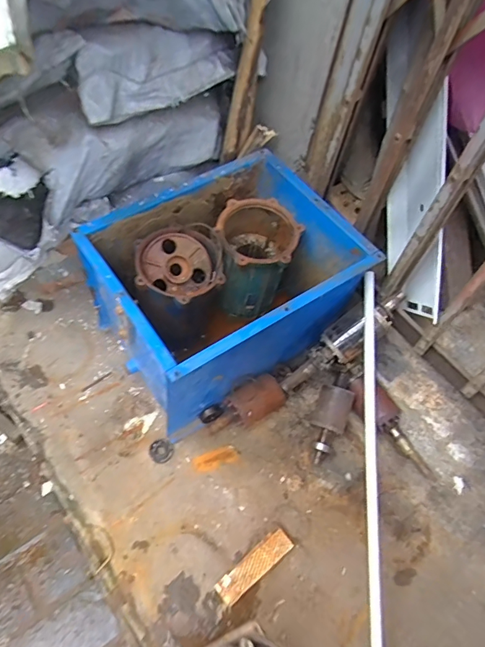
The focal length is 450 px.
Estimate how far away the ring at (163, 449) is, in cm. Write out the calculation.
Opposite edges: (148, 451), (174, 451)
True span: about 5.2 cm
Apparent span = 174 - 148 = 26 px
Depth = focal length * true span / apparent span = 450 * 5.2 / 26 = 90.0 cm
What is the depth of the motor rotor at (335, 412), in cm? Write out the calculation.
Opposite edges: (348, 375), (313, 462)
True span: about 19.0 cm
Apparent span = sqrt((348 - 313)^2 + (462 - 375)^2) = 94 px
Depth = focal length * true span / apparent span = 450 * 19.0 / 94 = 91.0 cm
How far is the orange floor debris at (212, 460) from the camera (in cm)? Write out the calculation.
Opposite edges: (194, 467), (237, 450)
True span: about 9.3 cm
Apparent span = sqrt((237 - 194)^2 + (467 - 450)^2) = 46 px
Depth = focal length * true span / apparent span = 450 * 9.3 / 46 = 91.0 cm
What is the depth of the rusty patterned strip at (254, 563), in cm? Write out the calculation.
Opposite edges: (220, 598), (287, 535)
True span: about 16.5 cm
Apparent span = sqrt((287 - 220)^2 + (598 - 535)^2) = 92 px
Depth = focal length * true span / apparent span = 450 * 16.5 / 92 = 80.7 cm
